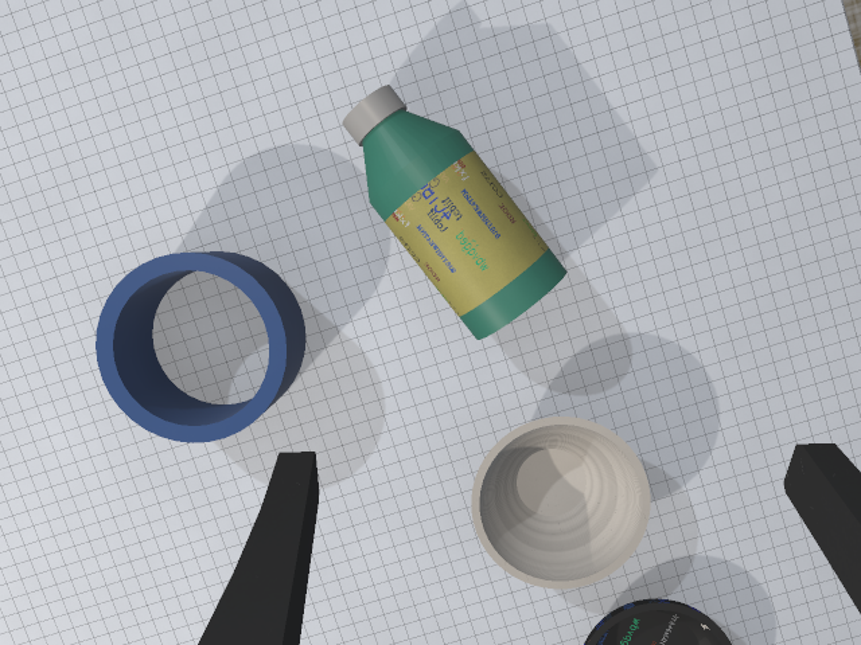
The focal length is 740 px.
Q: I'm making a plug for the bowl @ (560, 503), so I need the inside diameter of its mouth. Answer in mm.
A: 82
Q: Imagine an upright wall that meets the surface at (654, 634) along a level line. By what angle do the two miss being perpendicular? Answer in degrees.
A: 0
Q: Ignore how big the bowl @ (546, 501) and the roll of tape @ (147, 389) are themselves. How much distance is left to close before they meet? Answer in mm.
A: 106
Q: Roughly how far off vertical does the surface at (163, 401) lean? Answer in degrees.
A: 0
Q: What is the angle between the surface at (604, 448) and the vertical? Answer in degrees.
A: 30
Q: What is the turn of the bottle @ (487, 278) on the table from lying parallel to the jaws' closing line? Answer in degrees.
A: 52
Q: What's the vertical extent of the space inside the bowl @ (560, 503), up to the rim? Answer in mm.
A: 33
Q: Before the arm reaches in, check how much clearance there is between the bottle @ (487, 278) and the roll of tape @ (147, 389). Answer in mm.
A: 64
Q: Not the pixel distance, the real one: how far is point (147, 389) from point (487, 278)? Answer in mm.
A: 183
